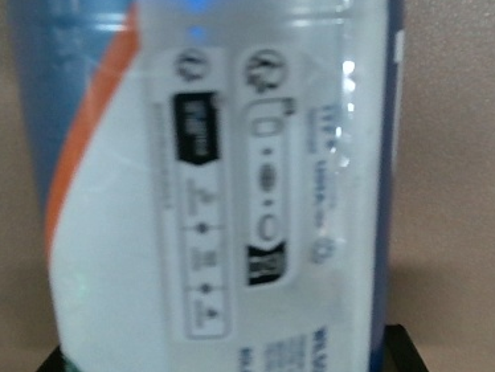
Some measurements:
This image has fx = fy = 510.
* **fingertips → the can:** 0.118 meters
